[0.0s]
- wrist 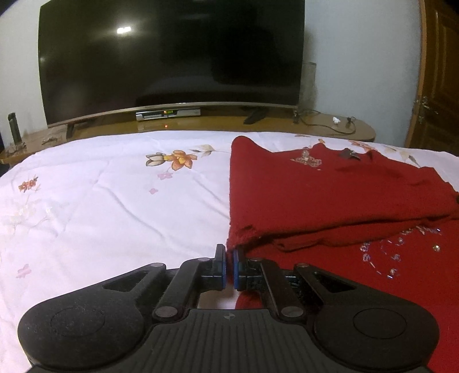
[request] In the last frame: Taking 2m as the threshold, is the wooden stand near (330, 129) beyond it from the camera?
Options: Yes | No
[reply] No
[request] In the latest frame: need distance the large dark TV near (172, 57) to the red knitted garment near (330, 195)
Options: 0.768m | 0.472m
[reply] 0.768m
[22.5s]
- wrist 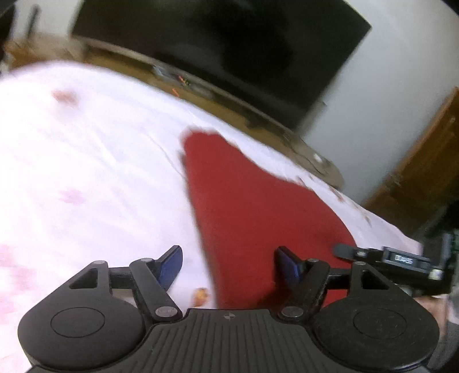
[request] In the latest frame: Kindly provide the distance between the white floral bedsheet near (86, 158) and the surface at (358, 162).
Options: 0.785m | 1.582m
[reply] 1.582m
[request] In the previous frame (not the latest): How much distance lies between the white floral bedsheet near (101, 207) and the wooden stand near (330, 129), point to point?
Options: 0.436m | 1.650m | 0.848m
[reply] 0.848m
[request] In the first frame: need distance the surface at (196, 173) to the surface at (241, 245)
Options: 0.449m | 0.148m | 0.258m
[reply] 0.148m
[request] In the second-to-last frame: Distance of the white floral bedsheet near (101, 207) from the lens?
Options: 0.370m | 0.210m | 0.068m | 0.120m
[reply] 0.210m
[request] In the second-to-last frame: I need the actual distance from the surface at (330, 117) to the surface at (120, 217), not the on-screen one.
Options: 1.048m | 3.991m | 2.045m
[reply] 1.048m
